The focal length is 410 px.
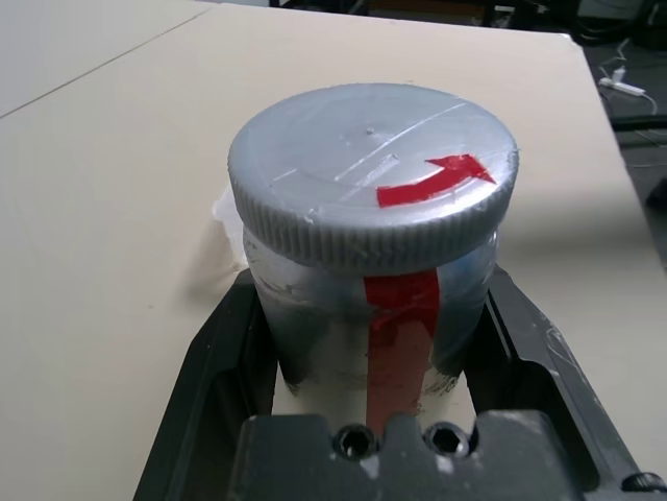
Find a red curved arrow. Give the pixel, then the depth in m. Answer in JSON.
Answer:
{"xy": [439, 182], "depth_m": 0.067}

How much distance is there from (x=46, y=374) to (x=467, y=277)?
0.717 feet

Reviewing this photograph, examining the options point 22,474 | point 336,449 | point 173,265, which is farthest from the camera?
point 173,265

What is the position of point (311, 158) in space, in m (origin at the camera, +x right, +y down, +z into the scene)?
(-0.004, -0.017, 0.073)

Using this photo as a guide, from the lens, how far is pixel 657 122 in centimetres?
167.5

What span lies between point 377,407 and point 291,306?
0.033 meters

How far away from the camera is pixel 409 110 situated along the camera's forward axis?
85mm

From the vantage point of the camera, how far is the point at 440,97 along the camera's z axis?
0.089 meters

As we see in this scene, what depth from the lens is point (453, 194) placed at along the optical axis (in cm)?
6.5

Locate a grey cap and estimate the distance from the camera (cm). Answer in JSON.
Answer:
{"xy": [354, 141], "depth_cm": 7.7}

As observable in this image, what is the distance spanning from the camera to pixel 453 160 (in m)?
0.071

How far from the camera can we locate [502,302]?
0.291ft

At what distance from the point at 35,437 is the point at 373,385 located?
0.178 m

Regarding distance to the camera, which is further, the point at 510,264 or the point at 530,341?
the point at 510,264

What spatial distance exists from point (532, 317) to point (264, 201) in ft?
0.193

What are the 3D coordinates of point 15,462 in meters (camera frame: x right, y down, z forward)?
(-0.136, 0.089, 0.174)

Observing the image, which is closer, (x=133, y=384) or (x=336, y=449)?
(x=336, y=449)

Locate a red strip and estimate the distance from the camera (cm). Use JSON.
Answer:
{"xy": [402, 333], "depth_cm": 7.7}

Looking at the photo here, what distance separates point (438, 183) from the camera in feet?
0.219

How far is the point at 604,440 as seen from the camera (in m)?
0.062
